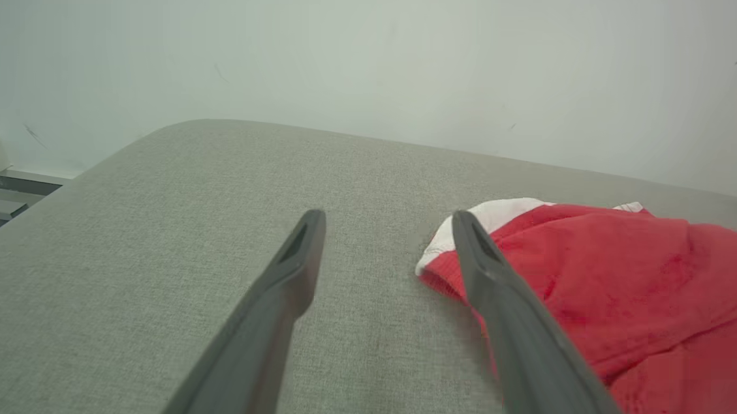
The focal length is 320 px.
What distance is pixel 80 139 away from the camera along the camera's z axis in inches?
27.93

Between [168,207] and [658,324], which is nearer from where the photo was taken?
[658,324]

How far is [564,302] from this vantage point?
20.4 centimetres

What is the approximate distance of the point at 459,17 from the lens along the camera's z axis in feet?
1.784

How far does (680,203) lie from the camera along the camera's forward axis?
1.344 feet

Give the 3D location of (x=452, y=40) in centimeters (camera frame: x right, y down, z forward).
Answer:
(15.3, -30.3, 56.3)

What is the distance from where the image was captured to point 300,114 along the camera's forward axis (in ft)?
2.136

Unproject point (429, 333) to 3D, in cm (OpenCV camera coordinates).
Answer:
(4.1, 8.4, 20.5)

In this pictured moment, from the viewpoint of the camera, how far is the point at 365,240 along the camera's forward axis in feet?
0.869

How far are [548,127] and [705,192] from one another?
278mm

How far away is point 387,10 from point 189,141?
1.302ft

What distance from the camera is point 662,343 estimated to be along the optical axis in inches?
7.42

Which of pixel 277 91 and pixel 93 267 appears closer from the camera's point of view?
pixel 93 267

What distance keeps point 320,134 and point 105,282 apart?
0.999 feet

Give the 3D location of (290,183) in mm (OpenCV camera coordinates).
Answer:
(-80, -24, 327)

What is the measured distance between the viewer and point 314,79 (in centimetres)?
61.4

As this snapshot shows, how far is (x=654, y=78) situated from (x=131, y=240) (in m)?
0.848

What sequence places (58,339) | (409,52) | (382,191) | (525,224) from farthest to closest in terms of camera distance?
(409,52) → (382,191) → (525,224) → (58,339)

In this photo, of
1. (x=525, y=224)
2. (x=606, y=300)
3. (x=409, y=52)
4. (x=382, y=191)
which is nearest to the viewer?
(x=606, y=300)

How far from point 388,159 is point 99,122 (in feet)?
2.277

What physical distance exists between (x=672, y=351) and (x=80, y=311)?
382mm

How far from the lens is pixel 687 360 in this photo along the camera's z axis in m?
0.182
